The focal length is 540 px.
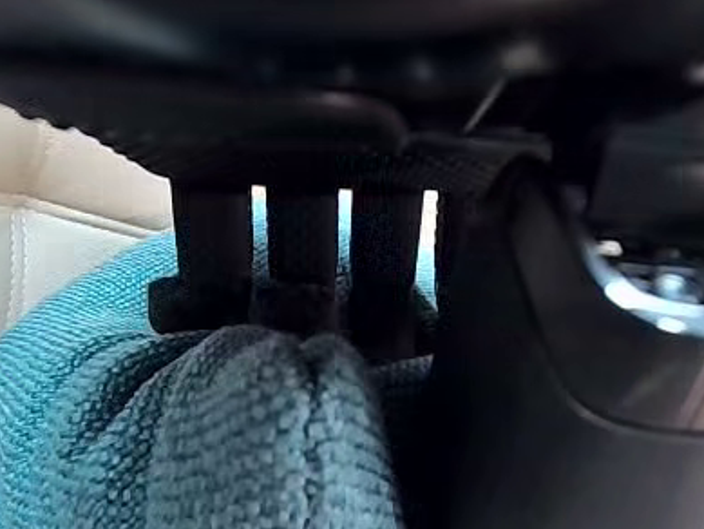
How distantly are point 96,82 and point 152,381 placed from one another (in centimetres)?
3.5

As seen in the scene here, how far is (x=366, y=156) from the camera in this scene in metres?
0.068

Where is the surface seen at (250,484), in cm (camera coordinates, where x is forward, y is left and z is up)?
(5.4, 1.1, -2.3)

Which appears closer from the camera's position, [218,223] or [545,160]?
[545,160]

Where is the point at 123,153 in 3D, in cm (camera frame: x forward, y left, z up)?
(7.0, 2.9, 1.4)

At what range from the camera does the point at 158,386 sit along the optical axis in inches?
2.61

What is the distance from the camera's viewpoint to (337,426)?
0.054 m

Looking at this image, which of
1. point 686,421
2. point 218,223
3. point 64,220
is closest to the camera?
point 686,421

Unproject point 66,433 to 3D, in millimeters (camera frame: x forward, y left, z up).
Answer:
(70, 38, -22)

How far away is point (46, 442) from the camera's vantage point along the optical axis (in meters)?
0.070

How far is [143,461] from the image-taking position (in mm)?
63

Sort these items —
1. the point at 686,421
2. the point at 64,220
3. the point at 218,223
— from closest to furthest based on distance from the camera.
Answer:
the point at 686,421
the point at 218,223
the point at 64,220

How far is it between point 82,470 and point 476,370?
0.051m

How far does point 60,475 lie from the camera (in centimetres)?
6.7

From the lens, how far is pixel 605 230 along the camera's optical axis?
5.5 cm

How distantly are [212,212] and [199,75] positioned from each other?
0.043 m

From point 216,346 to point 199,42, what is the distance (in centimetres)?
3.4

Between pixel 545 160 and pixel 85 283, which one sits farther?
pixel 85 283

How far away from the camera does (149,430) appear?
6.4 cm

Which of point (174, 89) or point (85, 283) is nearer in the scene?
point (174, 89)

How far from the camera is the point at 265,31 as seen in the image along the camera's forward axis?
52mm

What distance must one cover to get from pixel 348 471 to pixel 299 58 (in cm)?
4.1

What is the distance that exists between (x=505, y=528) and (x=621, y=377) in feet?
0.065
